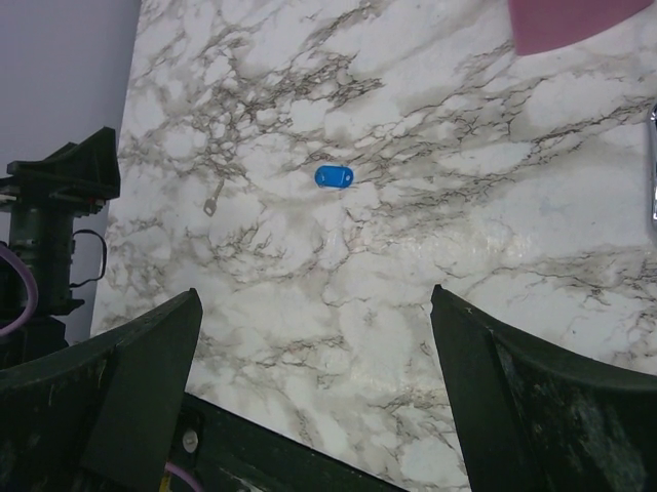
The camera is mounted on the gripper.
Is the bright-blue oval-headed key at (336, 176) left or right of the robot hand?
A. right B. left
A
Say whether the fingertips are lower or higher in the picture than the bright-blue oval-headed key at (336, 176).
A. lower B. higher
A
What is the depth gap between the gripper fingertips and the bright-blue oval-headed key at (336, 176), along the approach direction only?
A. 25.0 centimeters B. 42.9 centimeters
A
